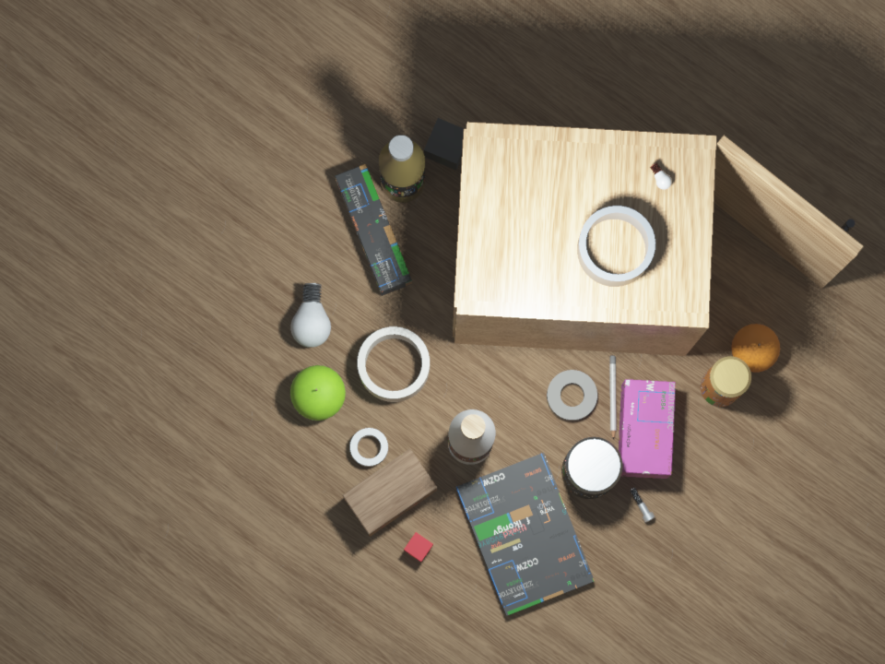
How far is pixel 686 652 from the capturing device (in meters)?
3.453

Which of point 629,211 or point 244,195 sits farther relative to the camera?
point 244,195

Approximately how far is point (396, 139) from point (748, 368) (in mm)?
539

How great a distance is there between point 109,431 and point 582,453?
63.3cm

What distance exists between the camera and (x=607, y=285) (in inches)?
126.40

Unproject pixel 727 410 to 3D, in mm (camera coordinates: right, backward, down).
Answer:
(380, -3493, 105)

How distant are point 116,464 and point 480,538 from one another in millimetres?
493

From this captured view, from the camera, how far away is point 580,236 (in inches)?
124.99

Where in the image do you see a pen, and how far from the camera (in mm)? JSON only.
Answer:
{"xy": [612, 394], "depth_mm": 3487}

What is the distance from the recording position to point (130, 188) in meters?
3.527

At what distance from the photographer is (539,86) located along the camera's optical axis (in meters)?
3.548

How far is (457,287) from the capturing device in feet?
10.547

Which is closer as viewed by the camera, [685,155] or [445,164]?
[685,155]

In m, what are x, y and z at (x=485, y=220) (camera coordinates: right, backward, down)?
(0.053, -3.225, -0.137)

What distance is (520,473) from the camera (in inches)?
136.43

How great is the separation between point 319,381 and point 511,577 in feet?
1.185

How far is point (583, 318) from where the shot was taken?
3.210 m
